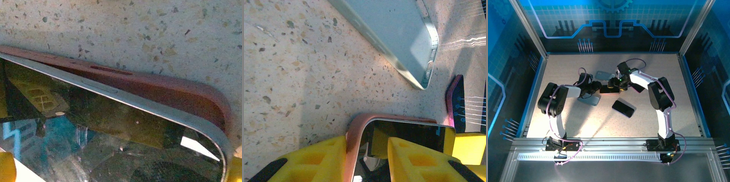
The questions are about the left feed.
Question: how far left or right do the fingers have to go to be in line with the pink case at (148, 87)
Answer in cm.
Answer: 1.7 cm right

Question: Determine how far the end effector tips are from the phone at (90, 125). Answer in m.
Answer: ~0.017 m

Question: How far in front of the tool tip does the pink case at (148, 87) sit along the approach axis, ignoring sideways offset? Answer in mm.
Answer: ~14 mm

